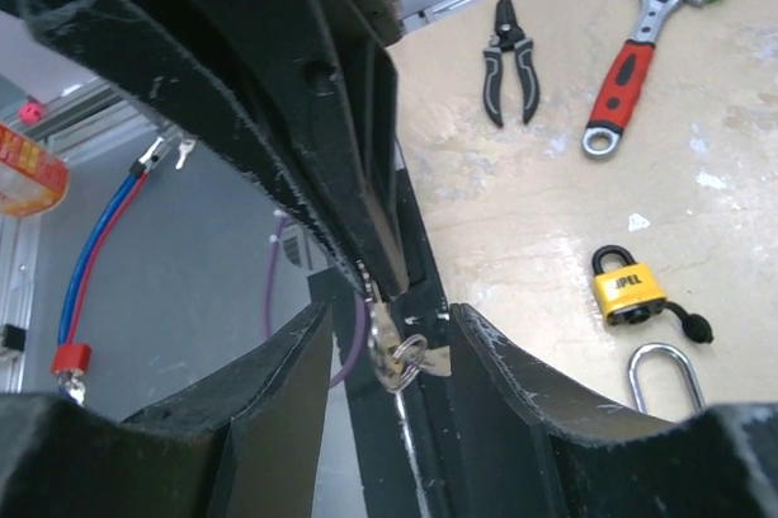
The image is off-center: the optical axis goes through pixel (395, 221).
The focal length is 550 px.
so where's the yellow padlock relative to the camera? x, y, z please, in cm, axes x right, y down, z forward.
(18.0, 5.7, 42.4)
